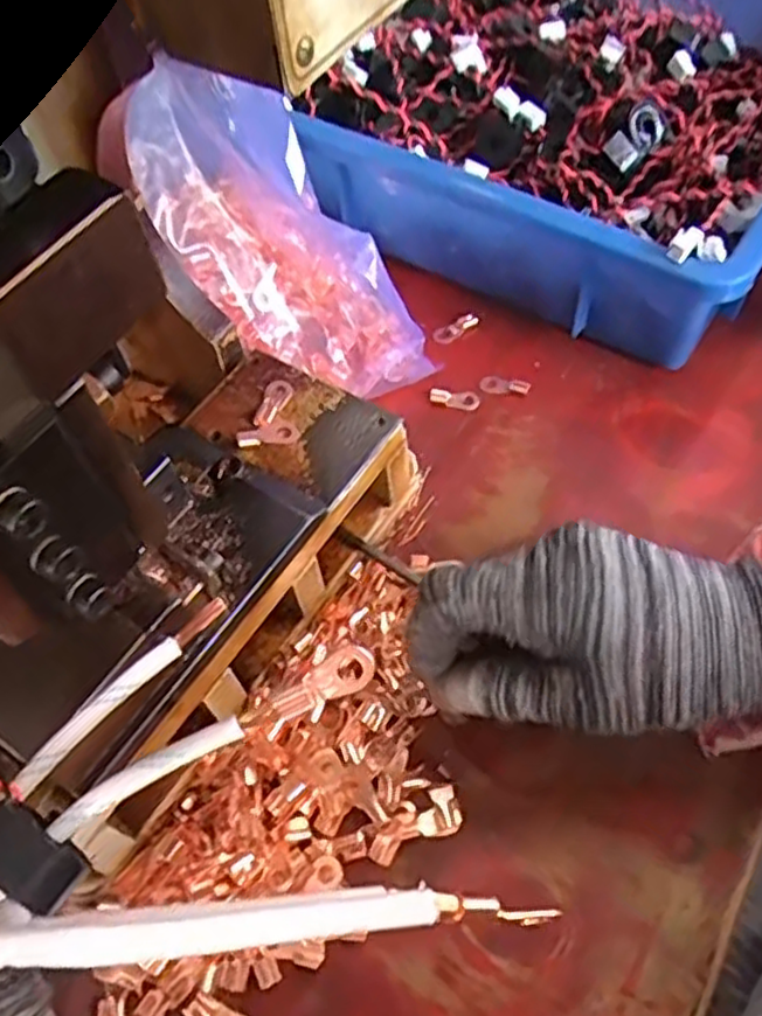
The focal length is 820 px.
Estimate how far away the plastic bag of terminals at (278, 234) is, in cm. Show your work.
Edge pixels: (156, 54), (377, 397)
Real span ≈ 19.7 cm
Apparent span = √((377 - 156)² + (397 - 54)²) = 408 px
Depth = focal length × real span / apparent span = 820 × 19.7 / 408 = 39.6 cm
